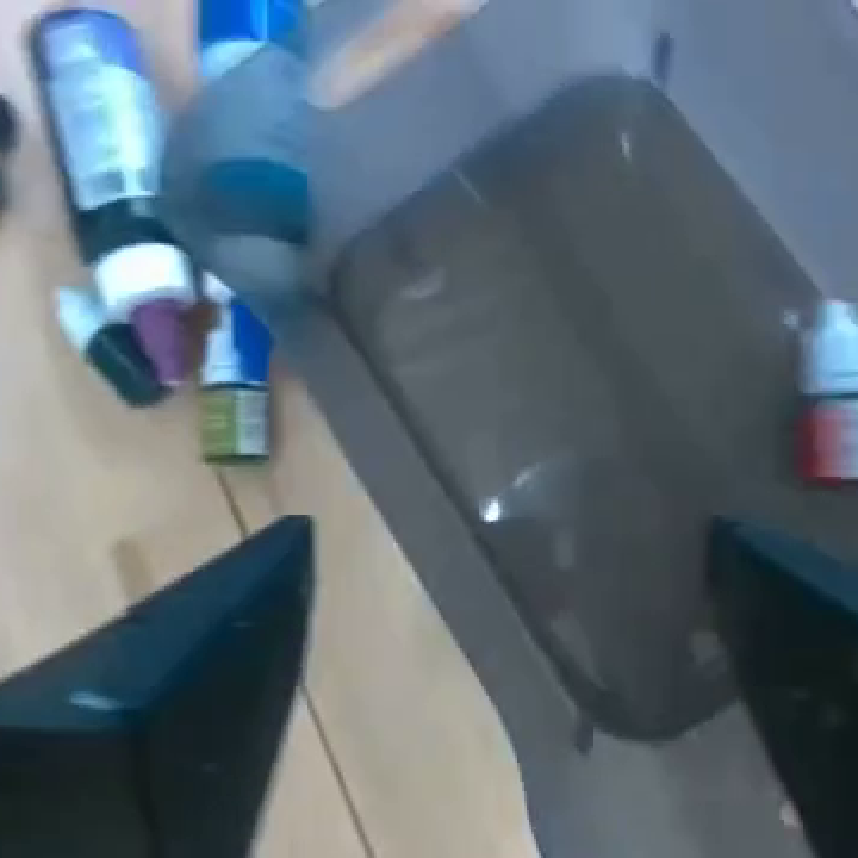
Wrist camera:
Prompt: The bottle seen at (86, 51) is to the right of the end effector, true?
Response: No.

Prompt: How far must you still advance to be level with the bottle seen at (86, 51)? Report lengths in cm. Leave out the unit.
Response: 16.5

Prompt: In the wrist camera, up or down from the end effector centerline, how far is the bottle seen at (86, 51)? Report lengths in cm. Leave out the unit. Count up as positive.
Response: +8.1

